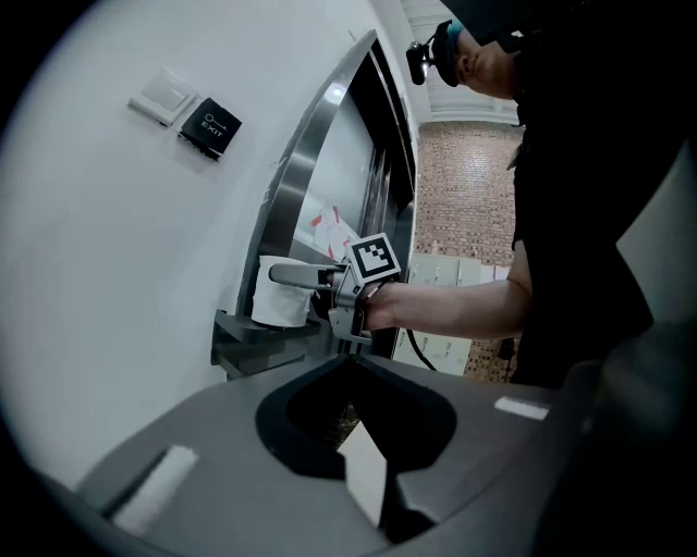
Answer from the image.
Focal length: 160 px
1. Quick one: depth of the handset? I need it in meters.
I'd need a view that shows the handset, and this one doesn't.
2. Could you estimate how far the spot at pixel (481, 246) is from the camera? I need it in meters.
2.078 m
3. For this image, is the camera closer to the spot at pixel (430, 151) or not, when compared with the white toilet paper roll?
no
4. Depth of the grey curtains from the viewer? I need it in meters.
I don't see the grey curtains anywhere in the frame.
5. Give a pixel on the dark holder, and its distance along the optical axis in meters.
(246, 341), 0.171 m
6. Work out which of the spot at pixel (485, 221) and the spot at pixel (469, 302) is closer to the camera.
the spot at pixel (469, 302)
